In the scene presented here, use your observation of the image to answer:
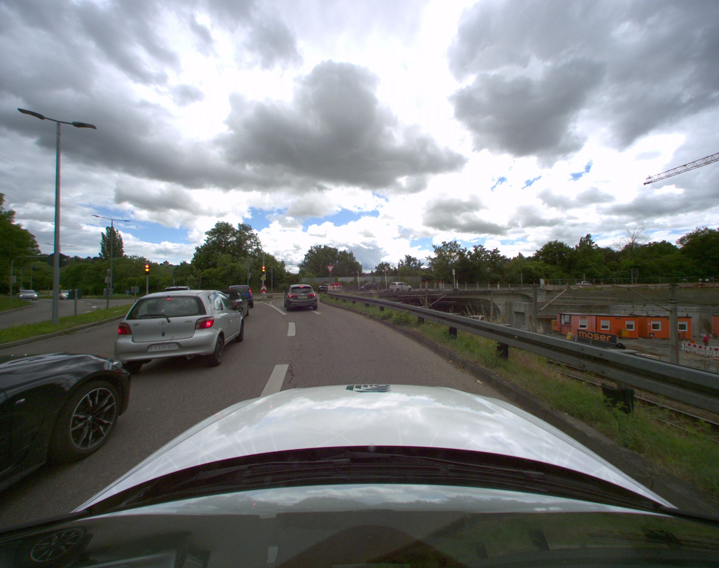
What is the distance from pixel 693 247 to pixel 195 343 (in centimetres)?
8774

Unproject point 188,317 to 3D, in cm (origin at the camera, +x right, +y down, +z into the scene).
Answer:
(-322, 64, 492)

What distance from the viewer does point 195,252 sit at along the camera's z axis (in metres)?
57.3

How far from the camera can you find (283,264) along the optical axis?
4868 cm

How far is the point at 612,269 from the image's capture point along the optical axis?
59.9 meters

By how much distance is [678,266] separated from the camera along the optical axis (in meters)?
55.6

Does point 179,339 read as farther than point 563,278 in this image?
No

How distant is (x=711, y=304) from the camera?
1543 inches

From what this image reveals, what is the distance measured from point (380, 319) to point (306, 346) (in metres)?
4.31

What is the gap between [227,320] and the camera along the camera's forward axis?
6.07 m

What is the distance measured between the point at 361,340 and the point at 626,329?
4121cm

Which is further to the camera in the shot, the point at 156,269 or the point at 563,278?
the point at 156,269

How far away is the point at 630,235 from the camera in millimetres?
61472

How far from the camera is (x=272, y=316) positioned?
1297 cm

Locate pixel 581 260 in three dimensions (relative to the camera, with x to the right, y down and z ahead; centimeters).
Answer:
(4709, -475, 5840)

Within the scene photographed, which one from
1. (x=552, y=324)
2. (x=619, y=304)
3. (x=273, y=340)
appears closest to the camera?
(x=273, y=340)

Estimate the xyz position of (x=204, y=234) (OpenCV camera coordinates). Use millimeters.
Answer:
(-31431, -9252, 52710)

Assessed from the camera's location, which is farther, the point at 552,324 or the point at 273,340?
the point at 552,324

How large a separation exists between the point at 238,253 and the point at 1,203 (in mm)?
33185

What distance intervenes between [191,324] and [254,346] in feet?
7.08

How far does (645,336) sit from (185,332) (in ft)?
161

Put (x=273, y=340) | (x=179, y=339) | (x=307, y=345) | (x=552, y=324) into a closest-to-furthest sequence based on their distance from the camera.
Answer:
(x=179, y=339) → (x=307, y=345) → (x=273, y=340) → (x=552, y=324)

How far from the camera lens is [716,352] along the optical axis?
80.7ft
